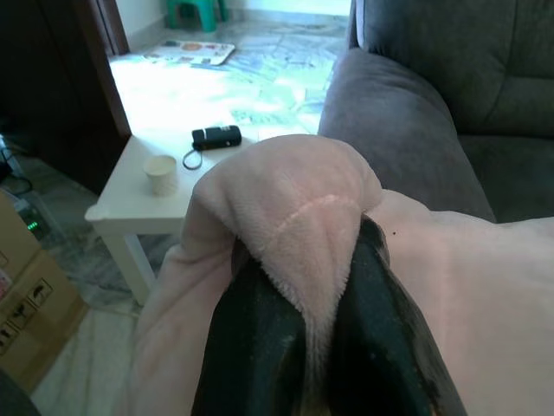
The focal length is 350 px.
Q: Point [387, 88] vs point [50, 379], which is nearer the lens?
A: point [387, 88]
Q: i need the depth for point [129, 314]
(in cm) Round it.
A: roughly 96 centimetres
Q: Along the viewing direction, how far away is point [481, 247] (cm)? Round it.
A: roughly 11 centimetres
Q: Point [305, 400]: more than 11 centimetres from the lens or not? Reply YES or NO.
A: NO
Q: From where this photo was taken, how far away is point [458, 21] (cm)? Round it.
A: roughly 70 centimetres
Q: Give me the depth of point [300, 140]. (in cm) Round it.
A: roughly 8 centimetres
